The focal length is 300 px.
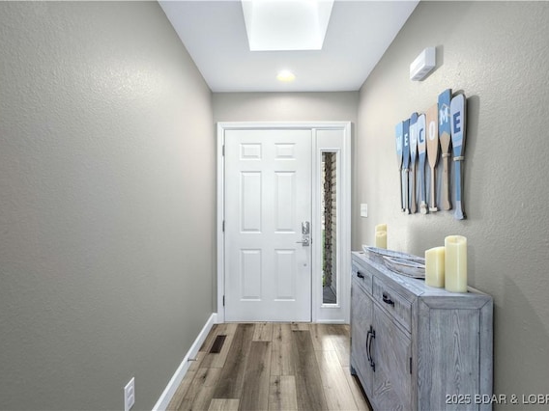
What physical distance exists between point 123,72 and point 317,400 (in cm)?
214

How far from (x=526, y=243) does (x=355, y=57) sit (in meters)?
1.92

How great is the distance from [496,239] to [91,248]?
1542 mm

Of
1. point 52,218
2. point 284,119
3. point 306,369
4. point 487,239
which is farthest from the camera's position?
point 284,119

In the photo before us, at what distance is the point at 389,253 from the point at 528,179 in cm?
81

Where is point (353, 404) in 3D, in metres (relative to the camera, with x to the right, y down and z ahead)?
(0.49, 1.23, 1.88)

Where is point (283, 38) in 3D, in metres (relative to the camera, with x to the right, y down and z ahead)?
(0.07, -1.24, 2.25)

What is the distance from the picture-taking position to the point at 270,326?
306 cm

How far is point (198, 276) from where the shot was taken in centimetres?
267

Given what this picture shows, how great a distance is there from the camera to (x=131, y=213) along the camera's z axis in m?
1.47

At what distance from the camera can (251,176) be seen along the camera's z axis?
3.13 metres

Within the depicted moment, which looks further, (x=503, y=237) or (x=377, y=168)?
(x=377, y=168)

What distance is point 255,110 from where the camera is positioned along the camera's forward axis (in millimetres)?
3121

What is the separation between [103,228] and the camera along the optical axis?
1.24 metres

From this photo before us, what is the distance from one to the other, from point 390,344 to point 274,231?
1.80m

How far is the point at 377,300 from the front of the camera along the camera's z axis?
167 centimetres

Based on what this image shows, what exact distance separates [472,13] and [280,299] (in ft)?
8.86

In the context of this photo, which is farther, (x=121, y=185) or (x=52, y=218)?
(x=121, y=185)

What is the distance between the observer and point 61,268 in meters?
1.01

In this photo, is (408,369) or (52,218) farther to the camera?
(408,369)

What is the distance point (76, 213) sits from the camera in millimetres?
1075

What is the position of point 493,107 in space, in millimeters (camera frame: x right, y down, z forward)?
(849, -380, 1182)

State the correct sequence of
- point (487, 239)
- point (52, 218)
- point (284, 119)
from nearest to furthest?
point (52, 218) < point (487, 239) < point (284, 119)
